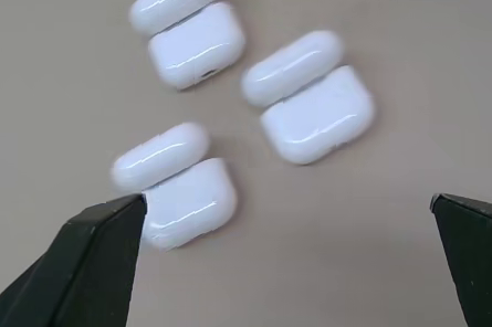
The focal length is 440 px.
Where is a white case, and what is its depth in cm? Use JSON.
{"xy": [307, 125], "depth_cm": 19.6}
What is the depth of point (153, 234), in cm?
20.6
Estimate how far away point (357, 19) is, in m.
0.212
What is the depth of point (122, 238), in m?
0.085
